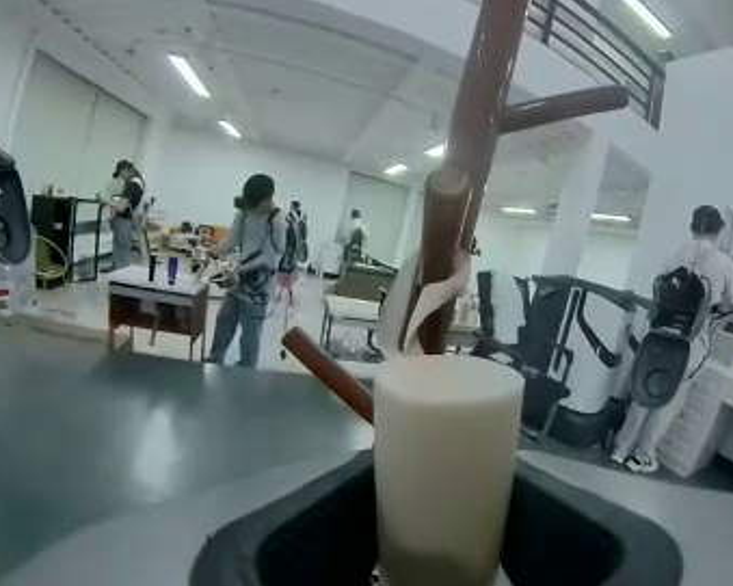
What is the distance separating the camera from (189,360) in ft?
6.916

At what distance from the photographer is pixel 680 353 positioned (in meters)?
1.256

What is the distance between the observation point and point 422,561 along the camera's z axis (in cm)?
7.7

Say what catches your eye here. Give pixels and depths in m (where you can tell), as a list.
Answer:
- coat rack (496, 65): 0.162 m
- peg (327, 377)
- strap (403, 312)

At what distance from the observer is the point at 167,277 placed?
1.927 meters

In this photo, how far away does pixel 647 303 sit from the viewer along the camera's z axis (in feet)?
5.908

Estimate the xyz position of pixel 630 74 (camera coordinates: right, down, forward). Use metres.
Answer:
(2.469, -2.199, 2.159)

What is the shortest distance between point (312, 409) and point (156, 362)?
1070 millimetres

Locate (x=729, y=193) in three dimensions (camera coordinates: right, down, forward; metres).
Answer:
(2.702, -0.788, 1.475)

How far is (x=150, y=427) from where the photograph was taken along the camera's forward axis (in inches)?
56.41

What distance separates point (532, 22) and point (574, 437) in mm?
3141

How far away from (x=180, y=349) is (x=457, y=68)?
273.6 cm

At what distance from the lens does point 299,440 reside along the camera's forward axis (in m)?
1.589

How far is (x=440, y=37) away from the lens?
1735 mm

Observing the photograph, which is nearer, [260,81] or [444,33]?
[444,33]

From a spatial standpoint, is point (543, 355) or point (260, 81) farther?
point (260, 81)

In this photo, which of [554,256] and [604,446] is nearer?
[604,446]

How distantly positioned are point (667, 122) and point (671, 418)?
9.163ft
